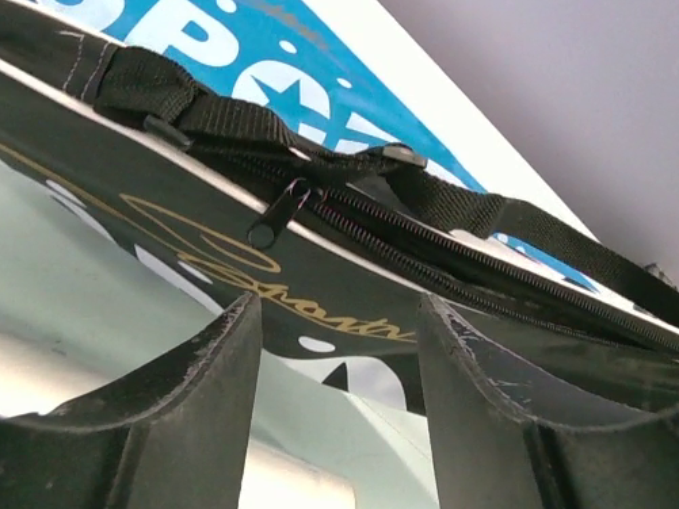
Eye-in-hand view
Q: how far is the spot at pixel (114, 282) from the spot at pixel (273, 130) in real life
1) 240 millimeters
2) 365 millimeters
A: 1
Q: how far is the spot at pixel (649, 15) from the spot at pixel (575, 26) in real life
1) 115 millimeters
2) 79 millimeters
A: 2
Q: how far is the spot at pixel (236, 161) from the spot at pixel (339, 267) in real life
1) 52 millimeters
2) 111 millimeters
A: 1
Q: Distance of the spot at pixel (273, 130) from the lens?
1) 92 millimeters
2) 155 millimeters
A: 2
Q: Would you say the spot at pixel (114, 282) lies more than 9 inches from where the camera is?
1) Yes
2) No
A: 1
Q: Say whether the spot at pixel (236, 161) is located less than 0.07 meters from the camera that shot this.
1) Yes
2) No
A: 2
